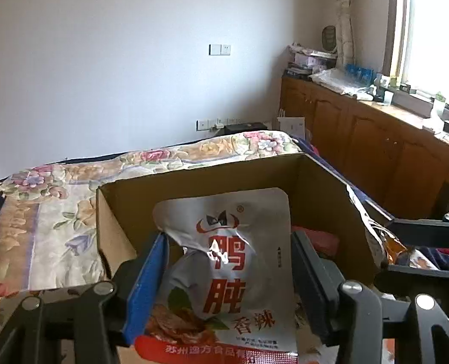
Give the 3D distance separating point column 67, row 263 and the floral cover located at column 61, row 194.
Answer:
0.349 metres
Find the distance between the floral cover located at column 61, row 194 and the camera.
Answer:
0.837 metres
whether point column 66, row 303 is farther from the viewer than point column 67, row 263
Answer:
no
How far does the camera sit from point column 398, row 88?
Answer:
1.440 metres
